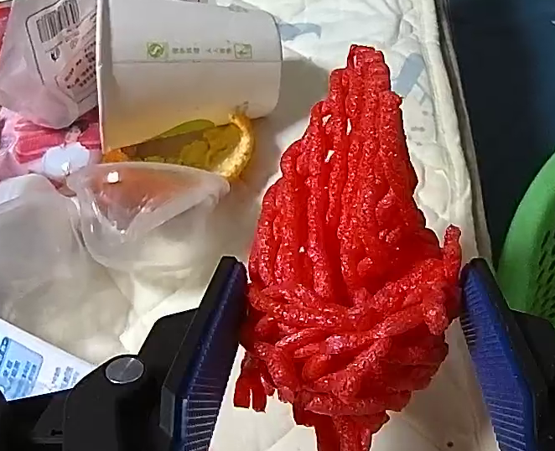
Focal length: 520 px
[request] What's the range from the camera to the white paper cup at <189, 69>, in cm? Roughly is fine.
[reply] 21 cm
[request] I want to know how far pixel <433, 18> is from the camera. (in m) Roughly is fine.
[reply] 0.27 m
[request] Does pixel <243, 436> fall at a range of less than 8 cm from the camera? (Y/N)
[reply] N
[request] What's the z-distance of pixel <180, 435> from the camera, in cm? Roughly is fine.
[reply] 7 cm
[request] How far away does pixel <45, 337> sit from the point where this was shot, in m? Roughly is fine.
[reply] 0.22 m
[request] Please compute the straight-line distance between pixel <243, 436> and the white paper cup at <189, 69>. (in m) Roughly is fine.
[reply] 0.15 m
